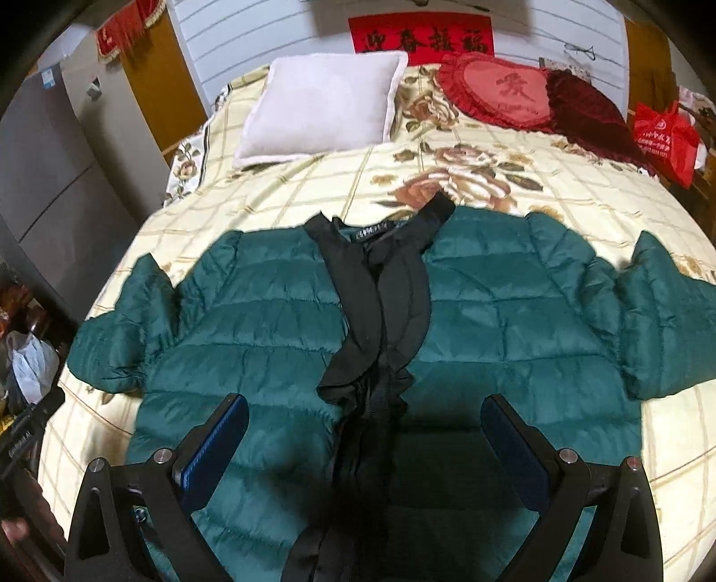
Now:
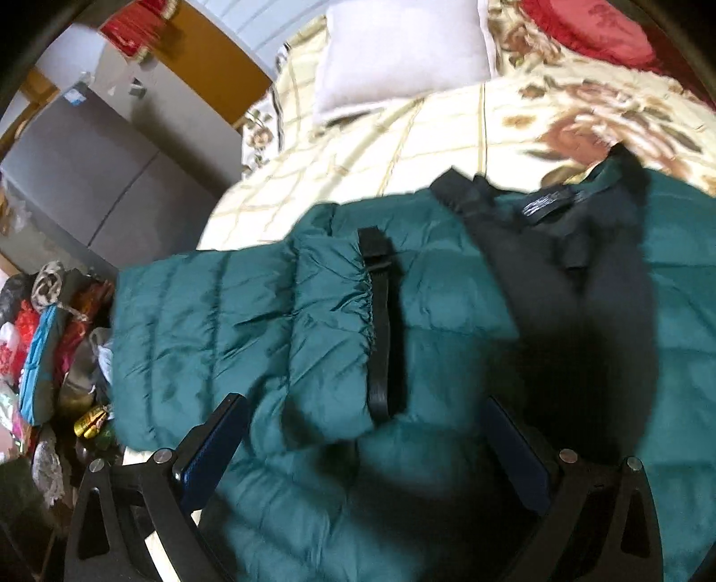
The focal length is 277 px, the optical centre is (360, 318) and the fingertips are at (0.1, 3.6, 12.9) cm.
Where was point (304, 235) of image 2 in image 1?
[218, 251]
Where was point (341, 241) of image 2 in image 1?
[241, 255]
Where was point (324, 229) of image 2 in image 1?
[232, 246]
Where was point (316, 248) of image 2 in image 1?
[223, 261]
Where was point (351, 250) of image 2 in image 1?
[246, 261]
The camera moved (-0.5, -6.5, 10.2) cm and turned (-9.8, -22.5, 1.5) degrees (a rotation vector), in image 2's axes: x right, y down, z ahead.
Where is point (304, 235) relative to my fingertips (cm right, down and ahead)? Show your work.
Match in image 1: (218, 251)
Lens distortion: too large to triangulate
Depth by eye ~ 20.6 cm
Right of the camera ~ -4.4 cm
Down from the camera ~ -6.4 cm
Offset = (right, down, depth) - fingertips = (-4.4, -6.4, 20.6) - (0.1, 3.6, 12.9) = (-4.5, -10.0, 7.7) cm
Between the fingers? no
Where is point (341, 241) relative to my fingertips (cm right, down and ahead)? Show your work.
Match in image 1: (241, 255)
Lens distortion: too large to triangulate
Depth by eye ~ 17.1 cm
Right of the camera = (x - centre x) * depth / focal length = (341 - 360) * 17.1 / 277 = -1.2 cm
Down from the camera = (y - centre y) * depth / focal length = (241 - 318) * 17.1 / 277 = -4.8 cm
Offset = (right, down, depth) - fingertips = (-1.2, -4.8, 17.1) - (0.1, 3.6, 12.9) = (-1.3, -8.4, 4.2) cm
Between the fingers? no
